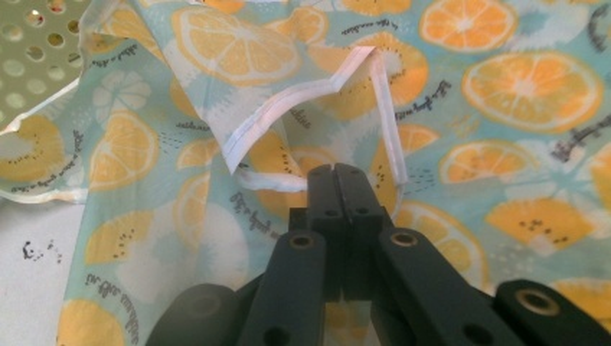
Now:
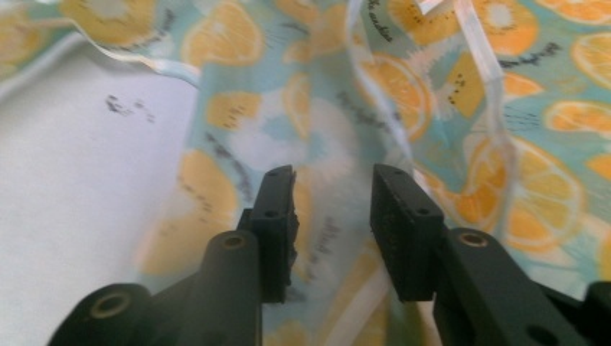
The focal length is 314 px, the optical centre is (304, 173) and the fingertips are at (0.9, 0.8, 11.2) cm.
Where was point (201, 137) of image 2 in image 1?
[81, 283]
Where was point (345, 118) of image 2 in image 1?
[237, 225]
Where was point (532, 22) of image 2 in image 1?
[421, 62]
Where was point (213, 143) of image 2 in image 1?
[98, 283]
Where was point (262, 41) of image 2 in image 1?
[157, 146]
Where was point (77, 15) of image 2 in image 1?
out of view
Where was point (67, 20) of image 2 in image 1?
out of view
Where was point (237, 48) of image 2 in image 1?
[126, 164]
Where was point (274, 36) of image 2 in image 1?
[169, 139]
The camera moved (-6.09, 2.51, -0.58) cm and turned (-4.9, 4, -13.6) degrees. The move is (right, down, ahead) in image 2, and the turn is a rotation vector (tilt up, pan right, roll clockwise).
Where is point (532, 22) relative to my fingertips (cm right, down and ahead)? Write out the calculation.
In image 1: (421, 62)
Lens distortion: small
Without the rotation = (421, 62) rotated by (4.9, -4, 13.6) degrees = (426, 63)
Shift in x = 426 - 532 = -106 px
Pixels from centre = 426 - 304 = 122 px
Depth = (focal length * move right - pixels from centre * move ahead) / shift = (314 * (-6.09) - 122 * (-0.58)) / (-106) = (-1912.26 - (-70.76)) / (-106) = -1841.5 / (-106) = 17.4 cm
Right of the camera: about 12.8 cm
Down from the camera: about -8.5 cm
From the fingertips = (right, down, depth) - fingertips = (12.8, -8.5, 17.4) - (0.9, 0.8, 11.2) = (11.9, -9.3, 6.2) cm
Is that point where the fingertips would close? no
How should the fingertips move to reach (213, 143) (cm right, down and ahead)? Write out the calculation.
In image 1: (98, 283)
Lens distortion: small
Without the rotation = (98, 283) rotated by (4.9, -4, 13.6) degrees = (52, 204)
Shift in x = 52 - 213 = -161 px
Pixels from centre = 52 - 304 = -252 px
Depth = (focal length * move right - pixels from centre * move ahead) / shift = (314 * (-6.09) - (-252) * (-0.58)) / (-161) = (-1912.26 - 146.16) / (-161) = -2058.42 / (-161) = 12.8 cm
Right of the camera = (x - centre x) * depth / focal length = (213 - 304) * 12.8 / 314 = -3.7 cm
Down from the camera = (y - centre y) * depth / focal length = (143 - 173) * 12.8 / 314 = -1.2 cm
From the fingertips = (right, down, depth) - fingertips = (-3.7, -1.2, 12.8) - (0.9, 0.8, 11.2) = (-4.6, -2.0, 1.6) cm
Is that point where the fingertips would close? no
